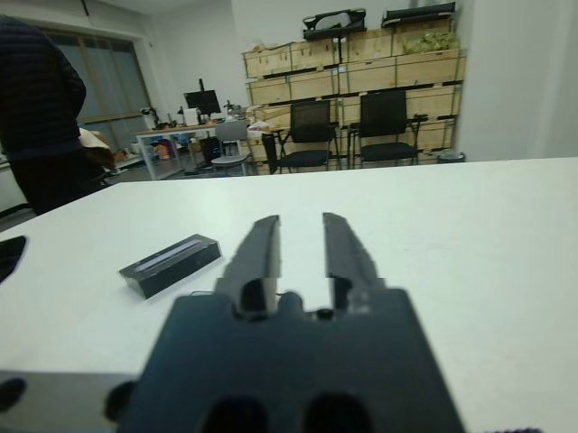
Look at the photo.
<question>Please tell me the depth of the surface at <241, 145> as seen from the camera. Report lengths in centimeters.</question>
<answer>About 329.6cm from the camera.</answer>
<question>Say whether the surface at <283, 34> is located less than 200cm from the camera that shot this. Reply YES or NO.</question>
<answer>NO</answer>
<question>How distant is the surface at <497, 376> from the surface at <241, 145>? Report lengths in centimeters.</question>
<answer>approx 341.9cm</answer>
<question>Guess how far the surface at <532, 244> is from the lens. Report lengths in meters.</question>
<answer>Roughly 0.337m from the viewpoint.</answer>
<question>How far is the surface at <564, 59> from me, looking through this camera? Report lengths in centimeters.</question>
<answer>165.4cm, roughly.</answer>
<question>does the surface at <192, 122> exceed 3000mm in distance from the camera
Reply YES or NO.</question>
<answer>YES</answer>
